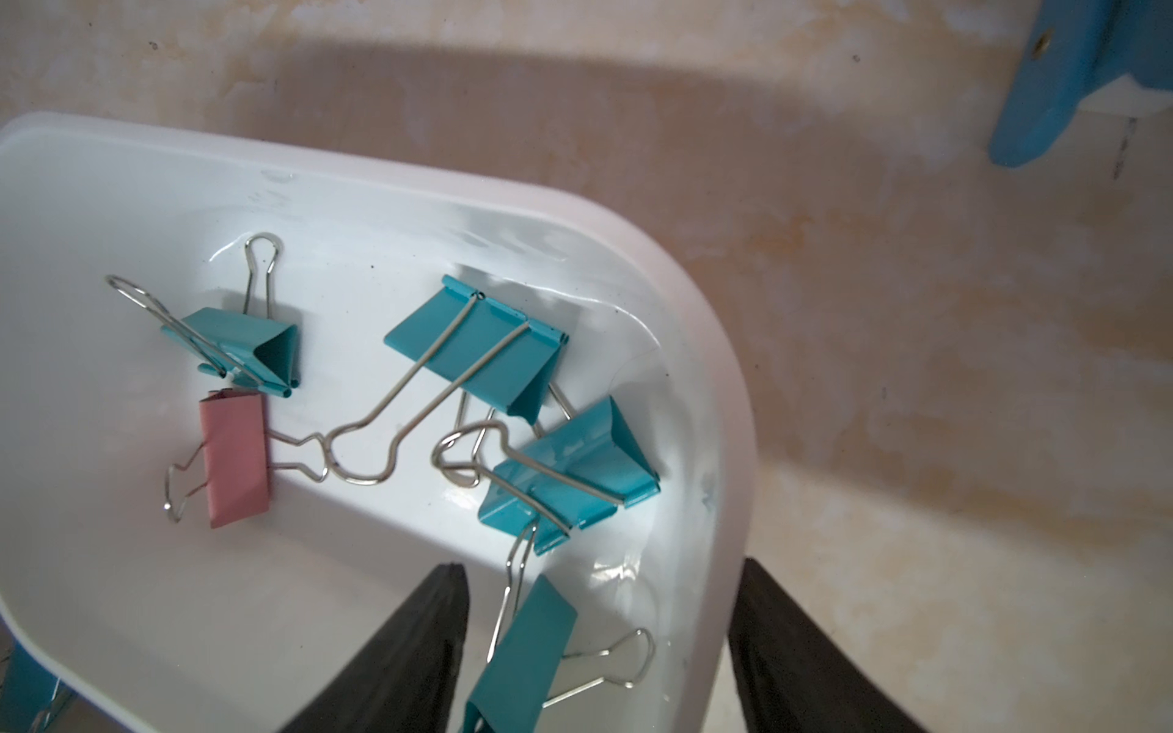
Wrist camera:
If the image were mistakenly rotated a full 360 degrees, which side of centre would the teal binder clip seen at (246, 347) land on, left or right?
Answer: left
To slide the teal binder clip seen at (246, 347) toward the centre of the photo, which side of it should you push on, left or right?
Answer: left
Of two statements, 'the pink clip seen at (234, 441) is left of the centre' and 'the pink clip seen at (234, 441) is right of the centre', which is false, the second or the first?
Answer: the second
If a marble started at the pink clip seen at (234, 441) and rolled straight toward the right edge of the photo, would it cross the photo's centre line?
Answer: yes
